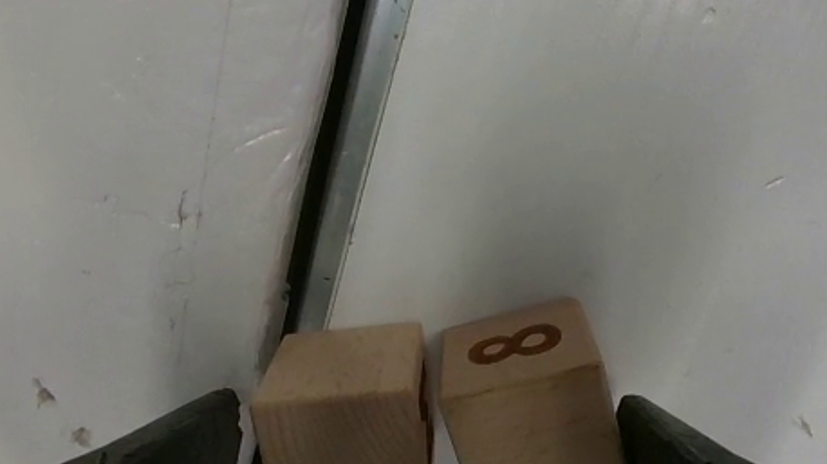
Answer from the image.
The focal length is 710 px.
If the camera photo were rotated 180 degrees, which side of the plain cube located at (340, 430) would the marked cube located at (531, 416) appear on: right or left?
Answer:
left
If the image's left-right axis were reversed, which side of the plain cube located at (340, 430) would the marked cube located at (531, 416) be on: left or right?
Answer:
left
